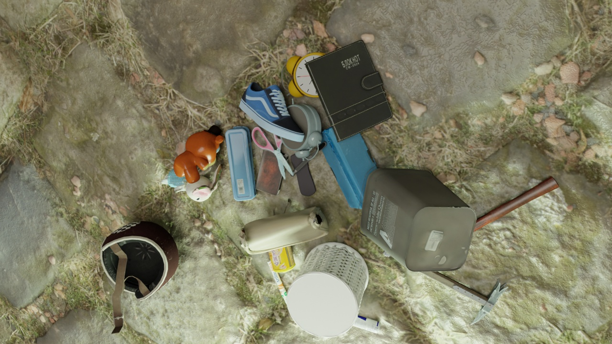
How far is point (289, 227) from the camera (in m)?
1.083
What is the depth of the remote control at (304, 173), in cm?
121.4
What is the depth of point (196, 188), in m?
1.225
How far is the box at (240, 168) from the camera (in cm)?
124.1
